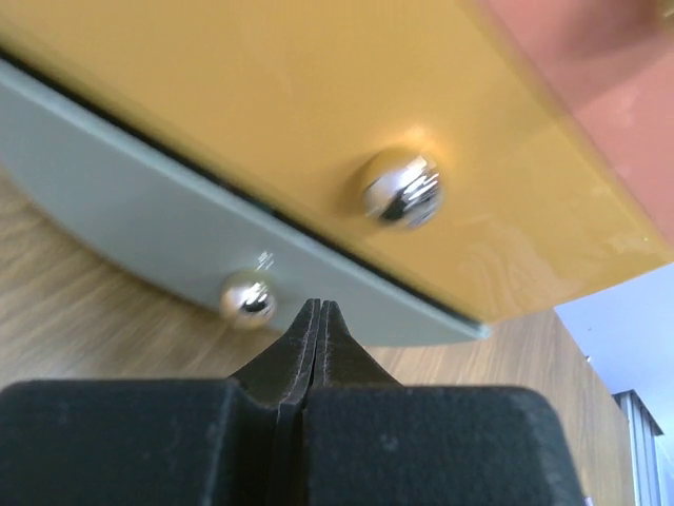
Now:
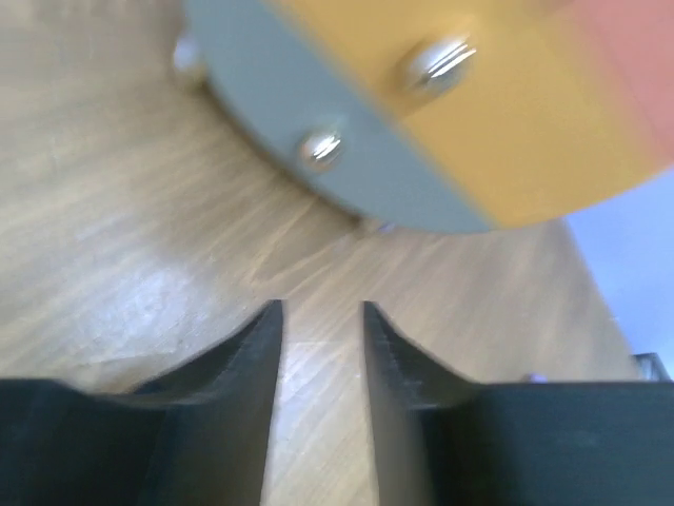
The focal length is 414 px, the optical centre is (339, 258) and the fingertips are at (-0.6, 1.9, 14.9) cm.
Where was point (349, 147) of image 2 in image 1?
[288, 287]
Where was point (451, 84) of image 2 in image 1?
[431, 210]
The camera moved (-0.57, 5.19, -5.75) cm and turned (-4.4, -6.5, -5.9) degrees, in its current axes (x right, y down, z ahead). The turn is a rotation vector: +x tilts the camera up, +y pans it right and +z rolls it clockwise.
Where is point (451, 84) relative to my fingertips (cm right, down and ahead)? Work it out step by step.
Same point in image 1: (431, 210)
Lens distortion: small
With the camera's turn undone = (431, 210) rotated by (4.4, 6.5, 5.9) degrees = (489, 188)
Shift in y = 188 - 84 = 104 px
Pixels from centre = 188 - 258 = -70 px
Depth = (focal length · move down - pixels from centre · move ahead) / shift = (414 · 5.19 - (-70) · (-5.75)) / 104 = (2148.66 - 402.5) / 104 = 1746.16 / 104 = 16.8 cm
Right of the camera = (x - centre x) · depth / focal length = (451 - 339) · 16.8 / 414 = 4.5 cm
Down from the camera = (y - centre y) · depth / focal length = (84 - 258) · 16.8 / 414 = -7.1 cm
Offset = (right, down, depth) - fingertips = (4.5, -7.1, 16.8) - (-0.6, 1.9, 14.9) = (5.1, -9.0, 1.9) cm
Between the fingers? no
